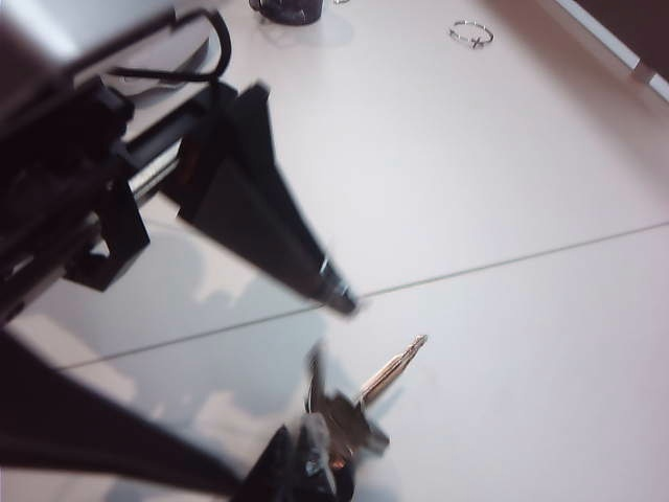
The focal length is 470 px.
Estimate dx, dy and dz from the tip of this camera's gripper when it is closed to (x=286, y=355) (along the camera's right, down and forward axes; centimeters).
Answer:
(-2.8, 3.5, 22.9)

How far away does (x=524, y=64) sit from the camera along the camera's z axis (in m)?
0.58

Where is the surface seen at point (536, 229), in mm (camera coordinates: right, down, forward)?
(172, -17, 418)

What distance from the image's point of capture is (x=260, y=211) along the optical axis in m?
0.16

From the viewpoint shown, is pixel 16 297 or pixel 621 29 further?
pixel 621 29

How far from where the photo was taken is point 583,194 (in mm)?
451

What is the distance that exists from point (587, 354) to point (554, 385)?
0.04m

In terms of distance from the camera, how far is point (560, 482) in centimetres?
29.5

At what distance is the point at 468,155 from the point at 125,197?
379 millimetres

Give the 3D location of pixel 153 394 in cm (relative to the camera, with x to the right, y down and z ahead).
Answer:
(-11.8, 9.1, 30.0)

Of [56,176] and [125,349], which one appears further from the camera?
[125,349]

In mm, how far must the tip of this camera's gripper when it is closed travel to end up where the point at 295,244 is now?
76

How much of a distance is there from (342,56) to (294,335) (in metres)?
0.35

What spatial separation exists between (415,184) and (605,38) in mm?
404

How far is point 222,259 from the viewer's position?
0.36m

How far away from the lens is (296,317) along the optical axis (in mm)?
342

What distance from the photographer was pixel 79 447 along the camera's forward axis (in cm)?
10.2

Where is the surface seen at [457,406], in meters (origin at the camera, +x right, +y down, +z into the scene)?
(0.077, 0.104, 0.316)

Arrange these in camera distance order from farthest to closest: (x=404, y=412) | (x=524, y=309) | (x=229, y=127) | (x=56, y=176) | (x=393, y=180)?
(x=393, y=180), (x=524, y=309), (x=404, y=412), (x=229, y=127), (x=56, y=176)

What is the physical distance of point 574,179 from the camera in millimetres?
462

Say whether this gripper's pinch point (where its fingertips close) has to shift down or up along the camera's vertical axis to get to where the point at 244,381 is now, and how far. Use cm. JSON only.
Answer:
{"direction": "down", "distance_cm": 4.9}

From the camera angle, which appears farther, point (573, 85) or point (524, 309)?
point (573, 85)

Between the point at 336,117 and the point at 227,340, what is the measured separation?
260 mm

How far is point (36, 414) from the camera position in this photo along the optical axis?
100mm

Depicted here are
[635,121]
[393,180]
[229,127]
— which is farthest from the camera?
[635,121]

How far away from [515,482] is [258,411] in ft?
0.54

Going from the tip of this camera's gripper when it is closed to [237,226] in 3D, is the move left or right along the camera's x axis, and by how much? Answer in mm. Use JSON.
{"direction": "left", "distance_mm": 27}
